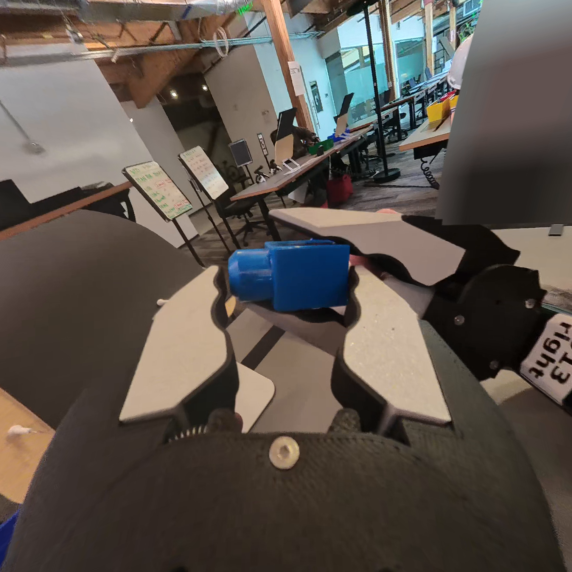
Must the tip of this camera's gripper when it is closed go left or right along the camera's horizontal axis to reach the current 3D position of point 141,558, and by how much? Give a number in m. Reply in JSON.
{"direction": "left", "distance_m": 0.023}

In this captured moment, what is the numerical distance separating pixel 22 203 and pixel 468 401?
186.9 centimetres

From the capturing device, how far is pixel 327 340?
13.1 cm

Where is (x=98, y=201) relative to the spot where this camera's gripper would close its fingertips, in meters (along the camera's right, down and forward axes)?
(-1.026, -0.452, 1.171)

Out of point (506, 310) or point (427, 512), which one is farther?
point (506, 310)

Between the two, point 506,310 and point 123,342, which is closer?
point 506,310

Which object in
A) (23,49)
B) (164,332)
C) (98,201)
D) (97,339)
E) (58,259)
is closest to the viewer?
(164,332)

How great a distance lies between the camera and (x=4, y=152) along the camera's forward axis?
9.632ft

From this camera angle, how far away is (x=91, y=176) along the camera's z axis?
11.607ft

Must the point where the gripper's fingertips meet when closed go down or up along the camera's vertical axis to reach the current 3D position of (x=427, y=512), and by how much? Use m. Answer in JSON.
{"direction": "down", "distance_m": 0.050}

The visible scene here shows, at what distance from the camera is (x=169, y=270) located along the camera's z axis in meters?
0.425

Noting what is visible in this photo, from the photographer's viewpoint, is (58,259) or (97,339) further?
(58,259)

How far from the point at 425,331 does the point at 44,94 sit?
16.745ft

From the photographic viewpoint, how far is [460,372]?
6.9 centimetres

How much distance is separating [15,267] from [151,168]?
123.4 cm

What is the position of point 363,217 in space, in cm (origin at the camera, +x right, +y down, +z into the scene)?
(3.8, -3.3, 11.7)

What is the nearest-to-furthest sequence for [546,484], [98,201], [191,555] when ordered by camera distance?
[191,555] < [546,484] < [98,201]

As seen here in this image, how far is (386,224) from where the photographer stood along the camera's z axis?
4.59 inches

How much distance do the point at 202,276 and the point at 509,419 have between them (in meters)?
0.394

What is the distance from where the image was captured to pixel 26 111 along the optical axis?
3.040 m

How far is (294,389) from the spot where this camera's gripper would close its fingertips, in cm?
35.0

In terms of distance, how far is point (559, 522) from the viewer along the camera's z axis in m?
0.220

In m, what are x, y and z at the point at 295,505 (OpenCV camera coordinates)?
(0.002, 0.039, 0.042)

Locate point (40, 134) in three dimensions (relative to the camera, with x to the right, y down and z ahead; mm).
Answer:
(-3214, -1988, 3144)

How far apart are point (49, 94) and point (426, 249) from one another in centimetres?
508.3

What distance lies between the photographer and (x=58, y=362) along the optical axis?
300mm
